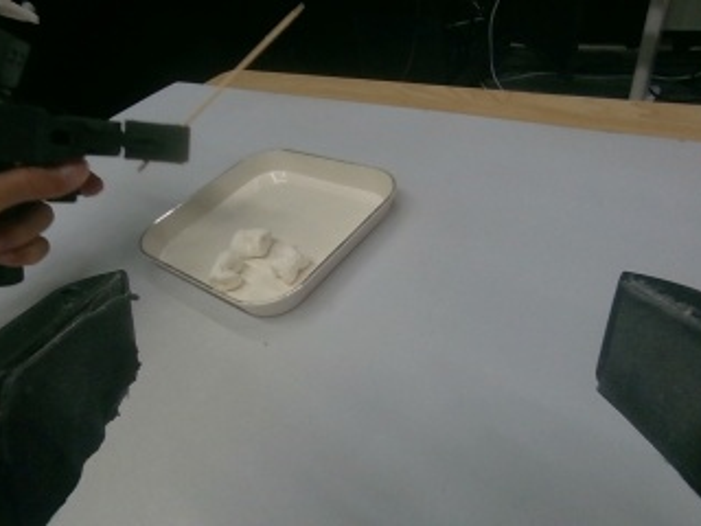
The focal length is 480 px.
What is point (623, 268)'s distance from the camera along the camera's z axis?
0.875 ft

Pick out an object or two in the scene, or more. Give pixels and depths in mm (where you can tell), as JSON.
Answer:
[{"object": "skewer", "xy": [248, 55]}, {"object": "lumps", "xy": [290, 264], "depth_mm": 301}]

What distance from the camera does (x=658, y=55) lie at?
166.6 cm

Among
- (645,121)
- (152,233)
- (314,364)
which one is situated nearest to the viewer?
(314,364)

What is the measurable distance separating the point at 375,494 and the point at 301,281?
0.399ft

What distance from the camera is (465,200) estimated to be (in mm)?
336

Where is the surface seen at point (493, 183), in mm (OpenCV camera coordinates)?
(101, -57, 345)

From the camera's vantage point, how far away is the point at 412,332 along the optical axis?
25.7 cm

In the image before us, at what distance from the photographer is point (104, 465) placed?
0.735 feet

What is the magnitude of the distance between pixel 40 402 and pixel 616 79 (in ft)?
6.719

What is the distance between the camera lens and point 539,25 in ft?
5.468

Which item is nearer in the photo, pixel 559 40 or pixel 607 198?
pixel 607 198

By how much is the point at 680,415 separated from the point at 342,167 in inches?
12.41

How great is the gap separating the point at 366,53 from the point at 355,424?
4.835 ft

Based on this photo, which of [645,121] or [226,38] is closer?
[645,121]

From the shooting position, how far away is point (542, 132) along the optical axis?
387 mm

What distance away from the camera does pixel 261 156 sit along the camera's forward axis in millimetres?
405

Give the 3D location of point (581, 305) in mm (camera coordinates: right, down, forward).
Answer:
(118, 22, 252)
